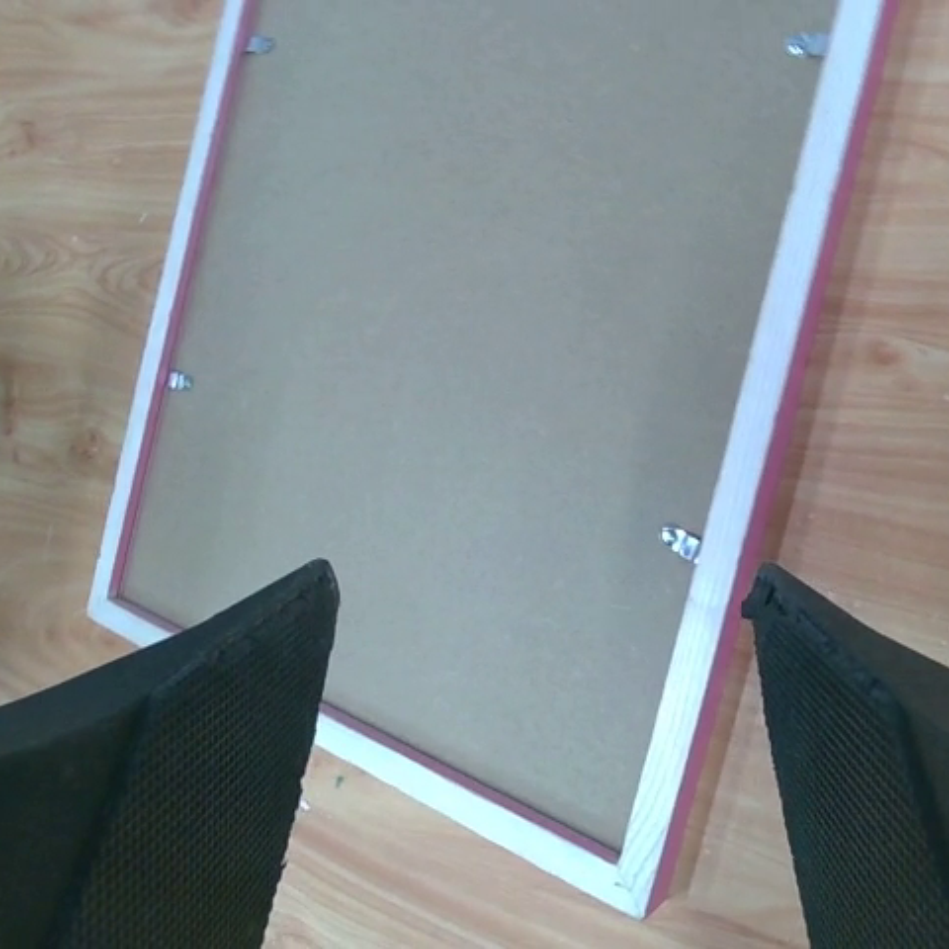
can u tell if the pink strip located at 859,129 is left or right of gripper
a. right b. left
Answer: a.
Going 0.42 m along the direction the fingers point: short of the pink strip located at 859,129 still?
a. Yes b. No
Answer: b.
